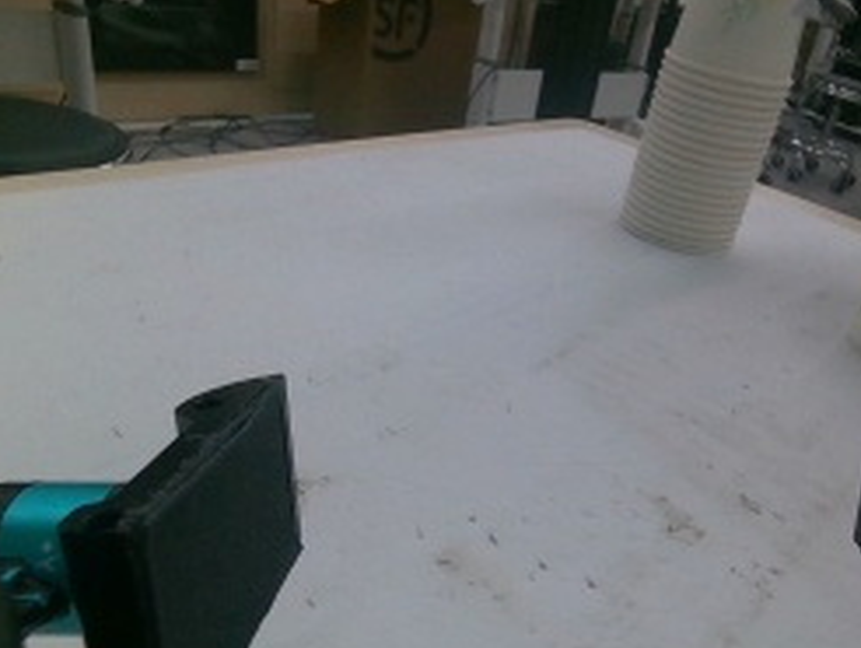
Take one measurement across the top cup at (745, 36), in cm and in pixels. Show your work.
Actual size ≈ 6.1 cm
Opposite edges: (677, 36), (796, 36)
Size in the image = 796 − 677 = 119 px
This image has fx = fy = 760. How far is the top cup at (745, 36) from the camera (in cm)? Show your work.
Distance = focal length × actual size ÷ size in the image = 760 × 6.1 ÷ 119 = 39.0 cm
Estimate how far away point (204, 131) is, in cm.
249.6
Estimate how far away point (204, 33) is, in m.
2.527
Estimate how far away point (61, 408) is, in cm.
23.0
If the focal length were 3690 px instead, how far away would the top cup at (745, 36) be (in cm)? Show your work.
Distance = focal length × actual size ÷ size in the image = 3690 × 6.1 ÷ 119 = 189.2 cm
